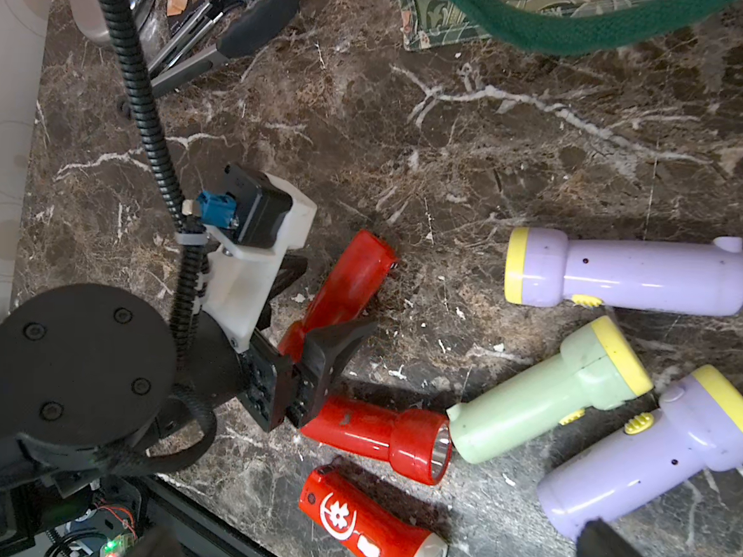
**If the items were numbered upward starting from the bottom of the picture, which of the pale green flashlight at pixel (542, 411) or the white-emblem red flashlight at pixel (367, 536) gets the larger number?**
the pale green flashlight

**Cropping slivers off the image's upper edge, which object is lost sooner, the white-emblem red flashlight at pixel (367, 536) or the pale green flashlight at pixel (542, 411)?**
the pale green flashlight

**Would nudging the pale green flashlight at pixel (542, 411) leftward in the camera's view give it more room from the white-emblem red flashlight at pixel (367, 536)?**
no

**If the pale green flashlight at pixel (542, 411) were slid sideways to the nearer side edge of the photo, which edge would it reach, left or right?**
right

